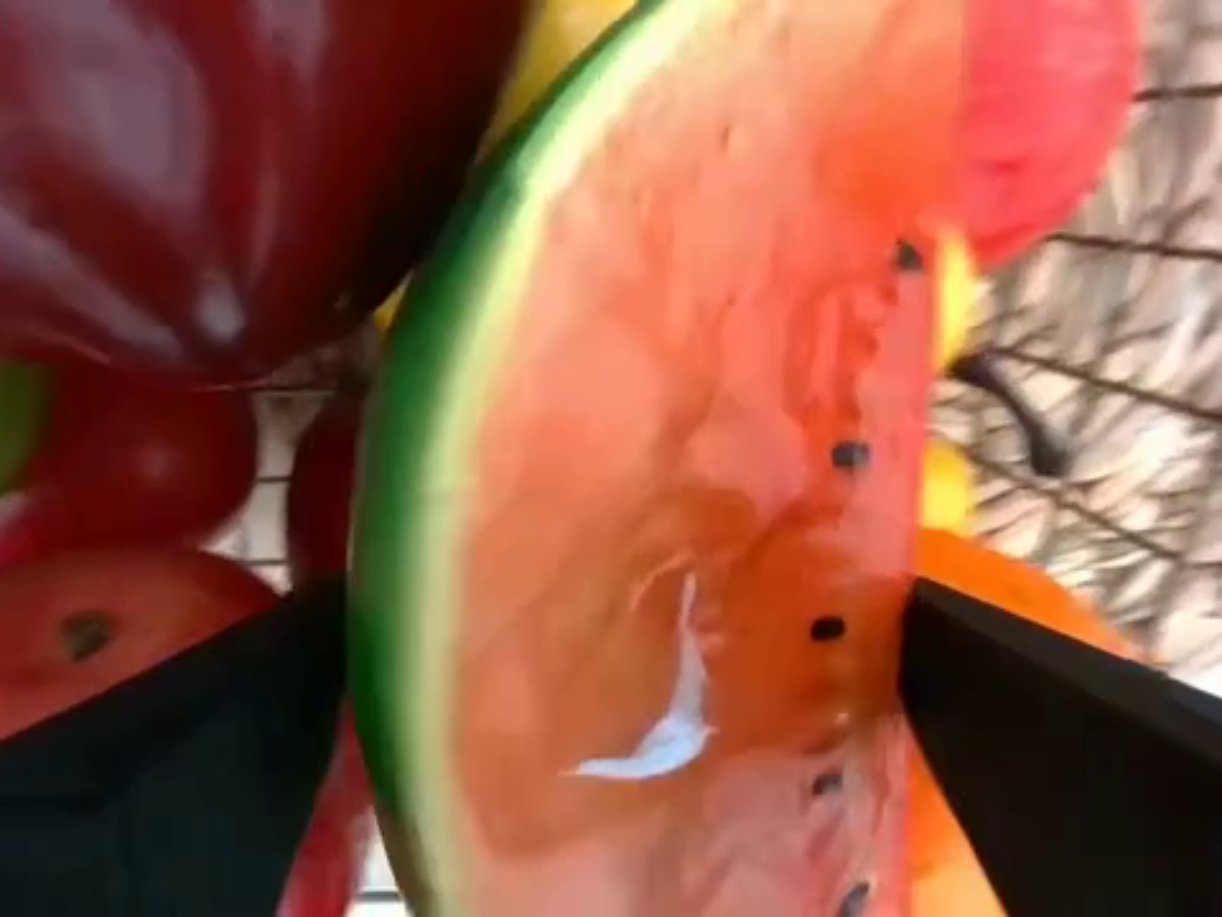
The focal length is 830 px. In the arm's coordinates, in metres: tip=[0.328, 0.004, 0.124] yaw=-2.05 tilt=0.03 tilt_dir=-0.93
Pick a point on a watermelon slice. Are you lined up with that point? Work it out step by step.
Watermelon slice: pixel (663, 510)
Where the gripper would land: (634, 601)
Offset right in the picture ≈ -0.001 m
Offset up in the picture ≈ 0.024 m
Picture right, in the arm's axes = (cos(yaw), sin(yaw)) = (cos(-2.05), sin(-2.05)) = (-0.461, -0.887)
Picture up, in the arm's axes = (-sin(yaw), cos(yaw)) = (0.887, -0.461)
Move = offset right * picture right + offset up * picture up = -0.001 * (-0.461, -0.887) + 0.024 * (0.887, -0.461) = (0.022, -0.010) m
Goal = tip + move = (0.328, 0.004) + (0.022, -0.010) = (0.350, -0.006) m
Distance to move = sqrt(0.022^2 + (-0.010)^2) = 0.024 m
Lined up (within 0.02 m)? 0.024 >= 0.02, so no
